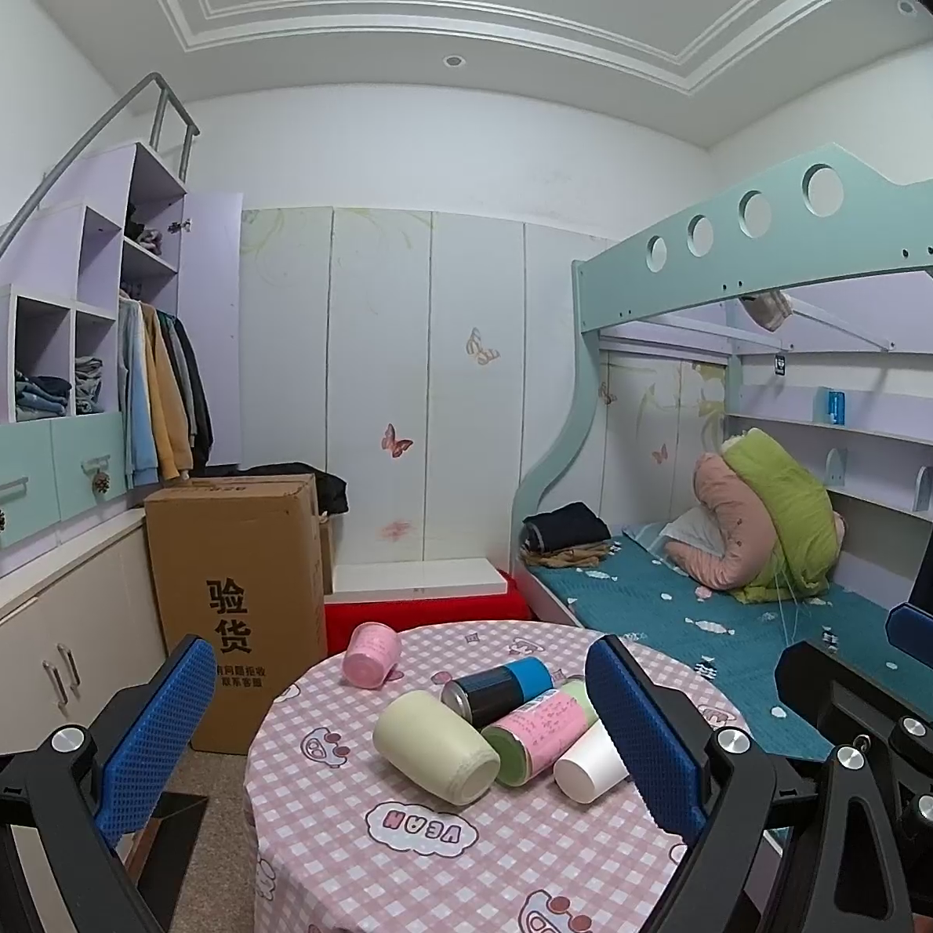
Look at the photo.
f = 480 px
**Question:** Which lies at a shorter distance from the camera: the cardboard box @ (232, 546) or the pink cup?
**Answer:** the pink cup

**Question:** How wide is the pink cup, for grasping purposes?
**Answer:** 6.4 cm

